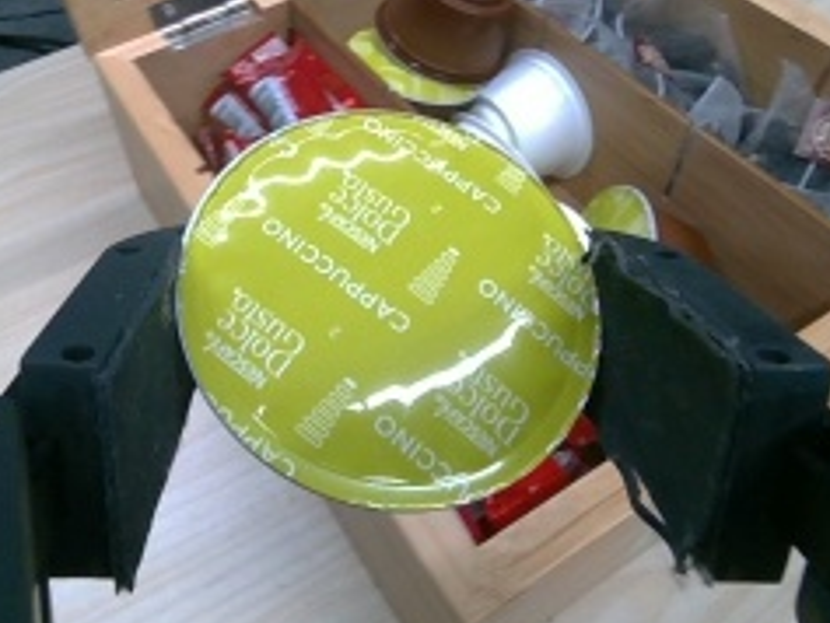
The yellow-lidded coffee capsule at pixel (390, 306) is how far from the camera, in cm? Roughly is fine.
Roughly 8cm from the viewpoint.
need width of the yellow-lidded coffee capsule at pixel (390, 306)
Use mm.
47mm wide.
